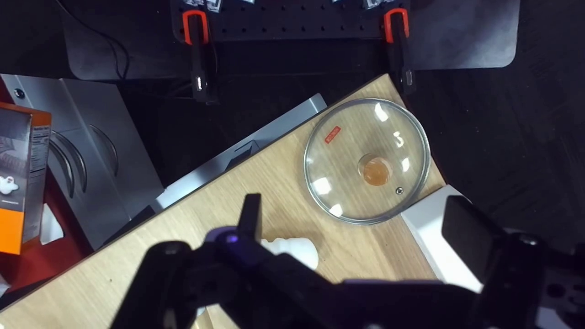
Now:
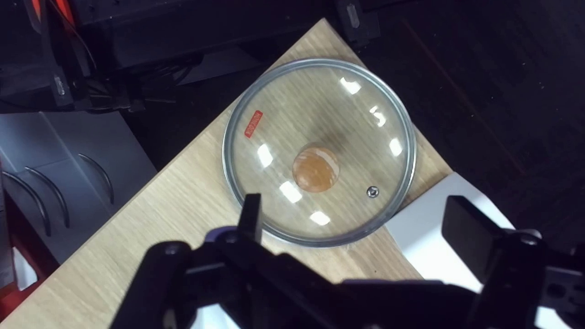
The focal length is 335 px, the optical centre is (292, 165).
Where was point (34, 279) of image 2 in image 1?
[60, 236]
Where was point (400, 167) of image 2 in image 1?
[415, 176]
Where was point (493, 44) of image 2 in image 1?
[449, 89]
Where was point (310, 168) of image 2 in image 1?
[376, 170]
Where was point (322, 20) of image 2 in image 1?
[386, 74]
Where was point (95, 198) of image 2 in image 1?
[102, 169]
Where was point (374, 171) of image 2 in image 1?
[399, 177]
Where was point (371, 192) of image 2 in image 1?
[398, 190]
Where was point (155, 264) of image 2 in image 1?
on the gripper
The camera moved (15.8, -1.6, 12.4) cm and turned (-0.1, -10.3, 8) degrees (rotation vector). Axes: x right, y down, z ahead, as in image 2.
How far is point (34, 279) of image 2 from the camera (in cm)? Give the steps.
Match in image 1: (60, 236)
Lens distortion: small
Corrected for the turn = (60, 236) rotated by (0.1, 10.3, -8) degrees = (150, 253)
Disparity in x = 150 - 34 = 116 px
Pixels from centre = 150 - 292 = -142 px
Depth = (focal length * move right - pixels from centre * move ahead) / disparity = (335 * 15.8 - (-142) * 12.4) / 116 = (5293 - (-1760.8)) / 116 = 7053.8 / 116 = 60.8 cm
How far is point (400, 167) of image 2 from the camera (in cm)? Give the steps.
Match in image 1: (415, 176)
Lens distortion: small
Corrected for the turn = (415, 176) rotated by (0.1, 10.3, -8) degrees = (489, 153)
Disparity in x = 489 - 400 = 89 px
Pixels from centre = 489 - 292 = 197 px
Depth = (focal length * move right - pixels from centre * move ahead) / disparity = (335 * 15.8 - 197 * 12.4) / 89 = (5293 - 2442.8) / 89 = 2850.2 / 89 = 32.0 cm
